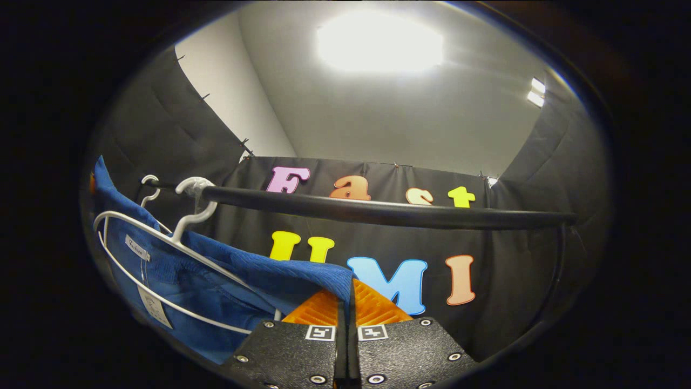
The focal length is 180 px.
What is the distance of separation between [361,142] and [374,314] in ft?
8.017

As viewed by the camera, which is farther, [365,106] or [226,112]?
[365,106]

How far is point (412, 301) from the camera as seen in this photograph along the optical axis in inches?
21.15

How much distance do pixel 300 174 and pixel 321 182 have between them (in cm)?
14.4

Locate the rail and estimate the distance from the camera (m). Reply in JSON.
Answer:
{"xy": [378, 210], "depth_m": 0.116}

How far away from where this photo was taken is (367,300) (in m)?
0.101

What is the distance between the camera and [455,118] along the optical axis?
156.2 cm

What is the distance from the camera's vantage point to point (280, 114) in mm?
1922

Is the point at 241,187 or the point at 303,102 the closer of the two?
the point at 241,187

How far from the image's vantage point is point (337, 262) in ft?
2.326

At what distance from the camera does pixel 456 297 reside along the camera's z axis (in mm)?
528

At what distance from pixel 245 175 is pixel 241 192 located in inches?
42.87

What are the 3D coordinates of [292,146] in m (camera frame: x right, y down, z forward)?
(-0.846, -0.928, 2.520)

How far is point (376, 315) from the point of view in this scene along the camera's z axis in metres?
0.081

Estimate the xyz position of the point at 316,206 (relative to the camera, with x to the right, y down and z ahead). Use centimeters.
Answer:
(-2.2, 0.6, 12.4)

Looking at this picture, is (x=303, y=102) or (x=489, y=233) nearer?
(x=489, y=233)

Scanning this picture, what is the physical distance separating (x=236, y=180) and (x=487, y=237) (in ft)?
5.191

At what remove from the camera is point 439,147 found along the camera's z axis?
2.069 metres
